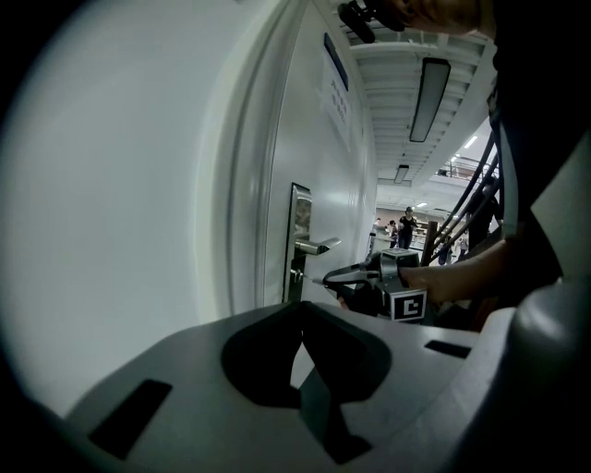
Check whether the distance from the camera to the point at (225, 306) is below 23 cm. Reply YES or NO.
YES.
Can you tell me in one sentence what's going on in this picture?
A wide-angle view past dark gripper jaws shows a pale door with metal hardware, someone close by on the right holding a device with a black-and-white square marker, and people in the background of a large indoor space.
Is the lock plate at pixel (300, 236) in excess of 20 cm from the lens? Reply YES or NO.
YES.
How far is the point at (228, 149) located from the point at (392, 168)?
357.8 cm.
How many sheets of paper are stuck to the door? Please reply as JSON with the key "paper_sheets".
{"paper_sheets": 1}
